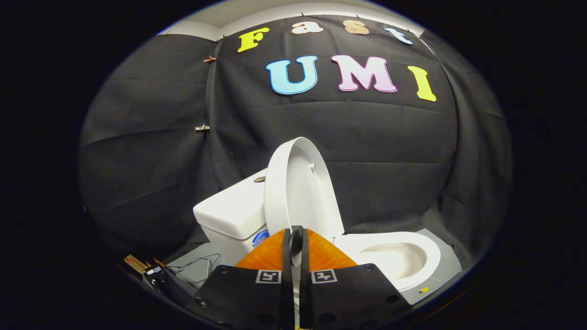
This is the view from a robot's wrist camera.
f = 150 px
In this image, which is closer: the spot at (185,113) or the white tank at (232,213)?
A. the spot at (185,113)
B. the white tank at (232,213)
B. the white tank at (232,213)
Is it the case that the spot at (263,260) is closer to the camera than the spot at (306,109)?
A. No
B. Yes
B. Yes
whats closer to the camera the spot at (208,98) or the spot at (397,111)
A. the spot at (397,111)
B. the spot at (208,98)
A. the spot at (397,111)
Report the point-to-point distance between the white tank at (232,213) and the spot at (412,114).
A. 100 centimetres
B. 148 centimetres
C. 219 centimetres
D. 324 centimetres
A. 100 centimetres
